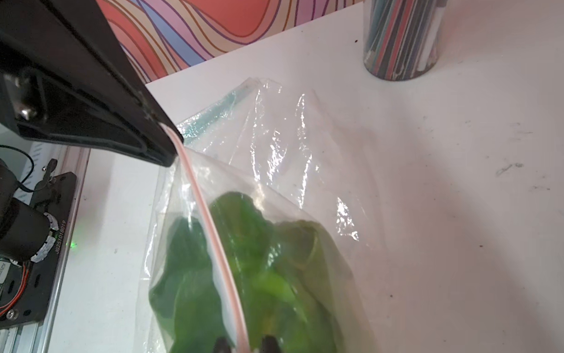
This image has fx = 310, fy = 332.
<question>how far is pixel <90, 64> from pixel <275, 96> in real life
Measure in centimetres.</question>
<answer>32.3</answer>
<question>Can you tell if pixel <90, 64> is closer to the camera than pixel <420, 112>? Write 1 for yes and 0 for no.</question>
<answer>1</answer>
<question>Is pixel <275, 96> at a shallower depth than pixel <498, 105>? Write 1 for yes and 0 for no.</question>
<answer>0</answer>
